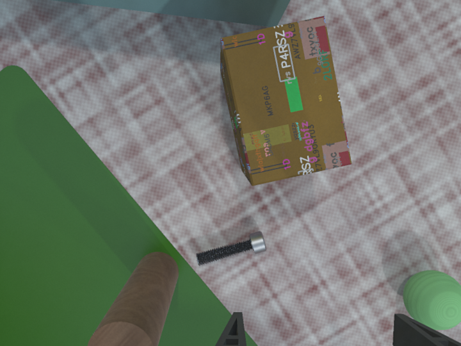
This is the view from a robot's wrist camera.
Which way is the cylinder at (x=140, y=305) from the fingertips, left or right, and how far? Roughly is fine.
Answer: 3 inches left
Distance between end-effector fingertips and the ball at (x=433, y=299)? Roughly is fine.
Answer: 4 inches
Measured only along the gripper's pointing direction, how far away from the fingertips is the box at (x=284, y=101)? Roughly is fine.
Answer: 1 inch
